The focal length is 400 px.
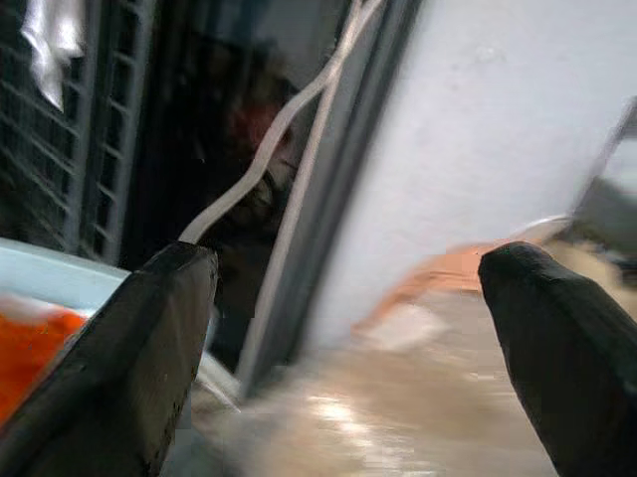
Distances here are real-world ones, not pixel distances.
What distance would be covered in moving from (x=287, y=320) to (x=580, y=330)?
84.2cm

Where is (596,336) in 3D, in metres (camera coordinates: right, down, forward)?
(0.044, 0.017, 0.064)

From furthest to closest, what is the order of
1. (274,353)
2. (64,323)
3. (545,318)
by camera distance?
(274,353) → (64,323) → (545,318)

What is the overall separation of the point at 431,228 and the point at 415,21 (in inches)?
14.13

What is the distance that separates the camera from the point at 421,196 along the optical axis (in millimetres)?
743

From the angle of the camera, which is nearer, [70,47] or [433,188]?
[433,188]

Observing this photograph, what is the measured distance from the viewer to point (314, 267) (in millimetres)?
834

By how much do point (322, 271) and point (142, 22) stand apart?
84.0 cm

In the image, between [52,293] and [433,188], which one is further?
[433,188]

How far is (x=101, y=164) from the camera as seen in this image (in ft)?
4.25

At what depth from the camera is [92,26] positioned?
1151 millimetres

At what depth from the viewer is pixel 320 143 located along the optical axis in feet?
2.56

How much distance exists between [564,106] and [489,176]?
0.472 ft

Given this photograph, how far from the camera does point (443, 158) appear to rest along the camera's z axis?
2.329 feet

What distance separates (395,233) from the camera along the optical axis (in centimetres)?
78.2

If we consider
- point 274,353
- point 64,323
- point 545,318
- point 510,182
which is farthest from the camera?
point 274,353

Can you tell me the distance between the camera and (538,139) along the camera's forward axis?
61.1 centimetres

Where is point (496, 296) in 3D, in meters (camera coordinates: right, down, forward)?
(0.042, 0.015, 0.096)

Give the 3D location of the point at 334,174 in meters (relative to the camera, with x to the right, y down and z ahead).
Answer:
(0.031, -0.111, 0.775)

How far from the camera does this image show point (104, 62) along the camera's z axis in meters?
1.18

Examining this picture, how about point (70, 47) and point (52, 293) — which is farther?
point (70, 47)

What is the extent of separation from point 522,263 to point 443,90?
0.67m

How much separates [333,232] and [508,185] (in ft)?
1.07
